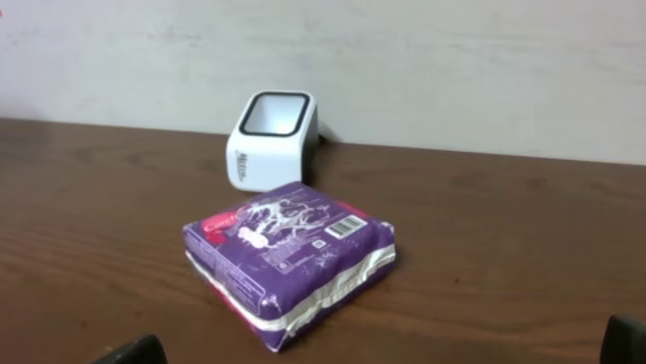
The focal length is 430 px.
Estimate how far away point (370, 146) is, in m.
0.617
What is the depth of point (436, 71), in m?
0.552
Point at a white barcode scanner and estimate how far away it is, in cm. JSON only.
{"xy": [272, 146], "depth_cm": 46.8}
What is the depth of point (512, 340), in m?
0.314
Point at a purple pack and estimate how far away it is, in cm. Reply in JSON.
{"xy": [289, 252], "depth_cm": 30.8}
